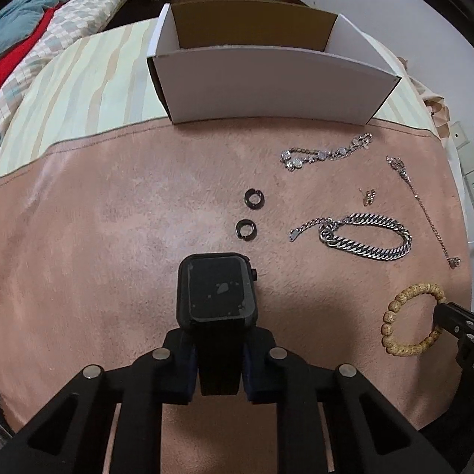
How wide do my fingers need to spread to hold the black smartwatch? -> 3.1 cm
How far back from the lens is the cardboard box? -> 10.3 cm
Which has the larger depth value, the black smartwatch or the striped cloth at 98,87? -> the striped cloth
